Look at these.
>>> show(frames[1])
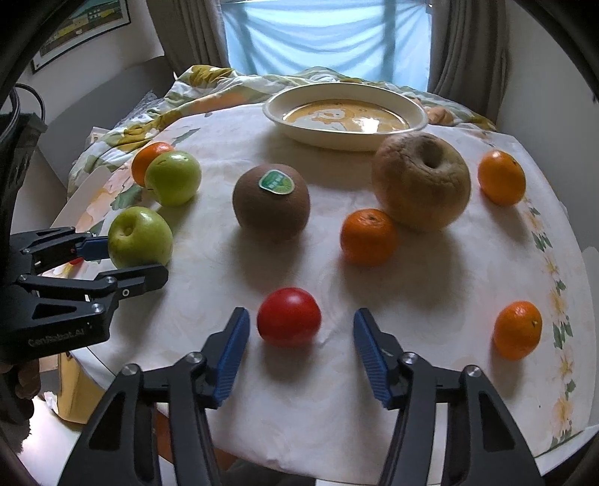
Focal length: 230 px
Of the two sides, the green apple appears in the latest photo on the left.
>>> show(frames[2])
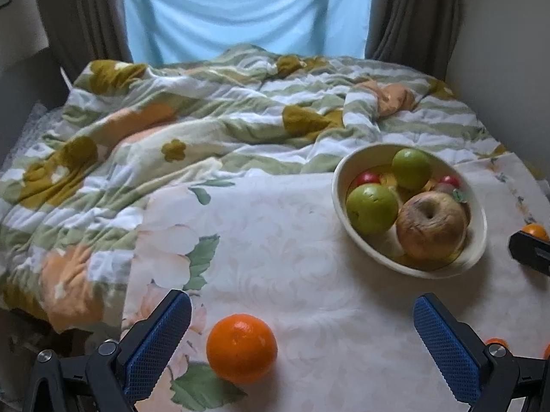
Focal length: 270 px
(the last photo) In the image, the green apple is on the right.
